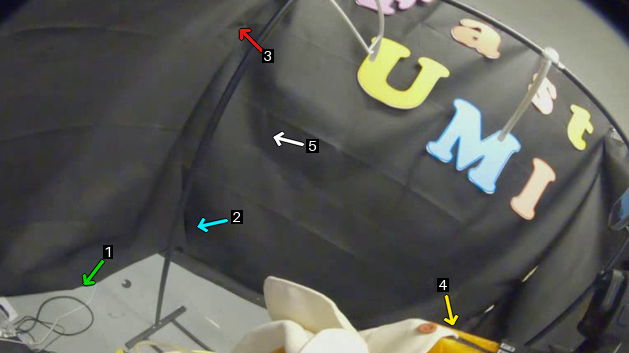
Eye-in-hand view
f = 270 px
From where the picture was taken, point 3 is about 95 cm away.
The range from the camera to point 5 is 102 cm.
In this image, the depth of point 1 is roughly 73 cm.
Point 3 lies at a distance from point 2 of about 105 cm.
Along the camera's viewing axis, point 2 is 113 cm out.
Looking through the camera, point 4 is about 97 cm away.
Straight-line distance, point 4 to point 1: 177 cm.
